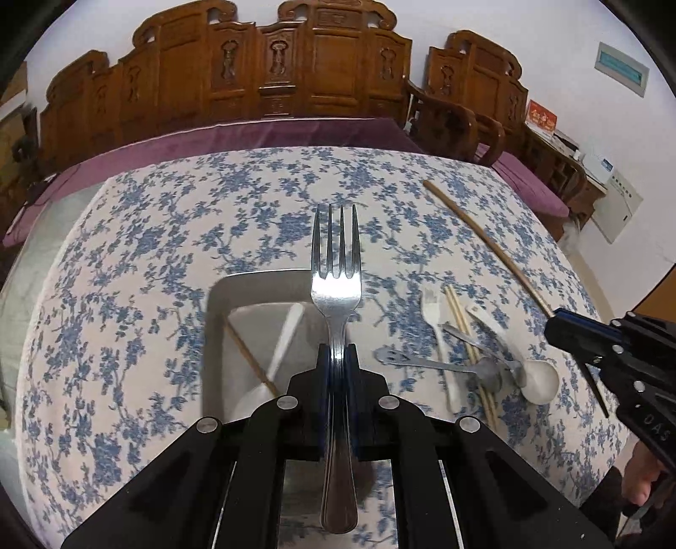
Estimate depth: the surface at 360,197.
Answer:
41.6 centimeters
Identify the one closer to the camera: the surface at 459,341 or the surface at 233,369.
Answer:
the surface at 233,369
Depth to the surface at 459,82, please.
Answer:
90.3 centimeters
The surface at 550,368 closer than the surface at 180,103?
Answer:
yes
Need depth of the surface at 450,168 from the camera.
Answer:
55.6 centimeters
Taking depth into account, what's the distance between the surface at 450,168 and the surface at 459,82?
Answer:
88.8 centimeters
